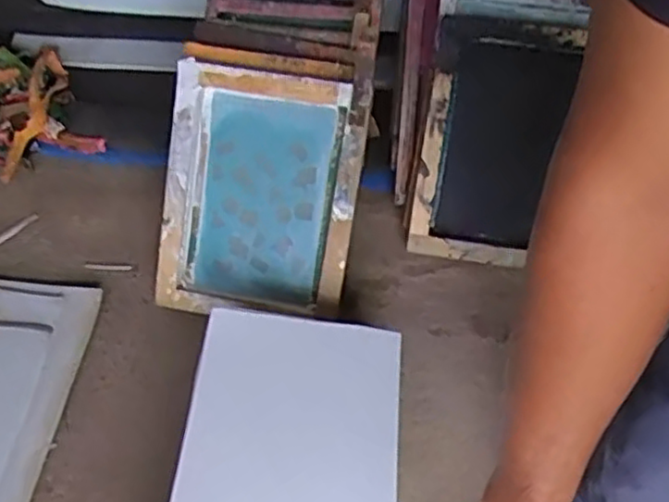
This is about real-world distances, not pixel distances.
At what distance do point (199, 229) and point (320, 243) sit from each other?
0.670ft

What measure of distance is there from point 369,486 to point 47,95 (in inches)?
39.13

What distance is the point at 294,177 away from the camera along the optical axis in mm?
1146

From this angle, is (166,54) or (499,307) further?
(166,54)

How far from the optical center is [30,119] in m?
1.359

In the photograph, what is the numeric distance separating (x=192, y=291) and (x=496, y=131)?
0.582 metres

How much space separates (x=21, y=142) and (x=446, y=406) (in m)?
0.926

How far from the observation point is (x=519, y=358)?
1.470 ft

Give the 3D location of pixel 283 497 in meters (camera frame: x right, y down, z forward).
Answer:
(-0.063, 0.307, 0.867)

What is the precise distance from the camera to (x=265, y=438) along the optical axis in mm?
892

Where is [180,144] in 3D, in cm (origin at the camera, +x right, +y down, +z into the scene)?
(-24.5, -17.0, 111.3)

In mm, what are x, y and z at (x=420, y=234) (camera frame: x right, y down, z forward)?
(149, -28, 1234)

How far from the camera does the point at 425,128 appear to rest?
3.998 feet

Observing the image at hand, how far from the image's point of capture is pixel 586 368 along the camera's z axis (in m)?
0.428

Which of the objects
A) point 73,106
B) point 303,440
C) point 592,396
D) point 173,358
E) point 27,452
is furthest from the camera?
point 73,106

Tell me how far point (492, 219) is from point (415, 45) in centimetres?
33.3

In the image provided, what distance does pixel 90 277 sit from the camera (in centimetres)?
122.3

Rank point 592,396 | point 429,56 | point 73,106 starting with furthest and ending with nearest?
point 73,106 → point 429,56 → point 592,396

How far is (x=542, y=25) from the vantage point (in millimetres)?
1164

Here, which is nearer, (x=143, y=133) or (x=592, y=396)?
(x=592, y=396)

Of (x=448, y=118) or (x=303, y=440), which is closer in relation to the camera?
(x=303, y=440)

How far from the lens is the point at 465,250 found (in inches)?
49.51

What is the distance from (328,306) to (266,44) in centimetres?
43.8
